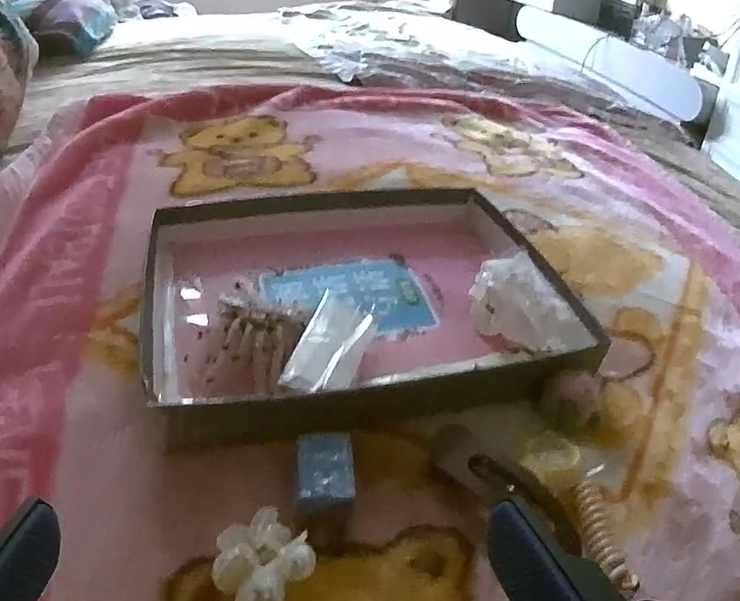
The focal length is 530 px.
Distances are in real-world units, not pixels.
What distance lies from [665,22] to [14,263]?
8.011ft

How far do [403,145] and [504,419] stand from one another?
1.442 ft

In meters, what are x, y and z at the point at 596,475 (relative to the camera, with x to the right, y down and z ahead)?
(0.145, 0.102, 0.295)

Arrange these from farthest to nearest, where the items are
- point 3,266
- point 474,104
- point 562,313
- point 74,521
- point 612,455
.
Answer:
point 474,104 > point 3,266 > point 562,313 > point 612,455 > point 74,521

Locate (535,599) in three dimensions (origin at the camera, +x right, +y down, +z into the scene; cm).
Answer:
(3.5, 5.5, 8.7)

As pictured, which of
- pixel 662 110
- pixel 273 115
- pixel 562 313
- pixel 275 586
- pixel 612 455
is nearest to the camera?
pixel 275 586

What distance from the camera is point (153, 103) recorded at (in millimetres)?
653

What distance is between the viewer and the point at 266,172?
0.560 m

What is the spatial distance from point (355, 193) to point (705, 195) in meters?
0.667

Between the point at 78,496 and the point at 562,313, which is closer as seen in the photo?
the point at 78,496

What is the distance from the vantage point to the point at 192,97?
0.687 meters

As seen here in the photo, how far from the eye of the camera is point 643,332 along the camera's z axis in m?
0.426

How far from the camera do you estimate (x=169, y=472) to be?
0.260 m

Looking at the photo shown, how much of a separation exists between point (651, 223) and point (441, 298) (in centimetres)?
38.2

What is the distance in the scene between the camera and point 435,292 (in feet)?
1.364

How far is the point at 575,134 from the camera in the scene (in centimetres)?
82.7

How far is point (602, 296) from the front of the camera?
0.459 m

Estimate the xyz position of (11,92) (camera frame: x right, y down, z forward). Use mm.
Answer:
(-379, -247, 455)

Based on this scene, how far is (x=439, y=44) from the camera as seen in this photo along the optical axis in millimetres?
1304

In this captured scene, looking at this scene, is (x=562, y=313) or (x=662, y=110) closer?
(x=562, y=313)

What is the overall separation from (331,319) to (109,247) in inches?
9.11

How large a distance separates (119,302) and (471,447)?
27.8 cm

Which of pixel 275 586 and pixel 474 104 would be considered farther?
pixel 474 104
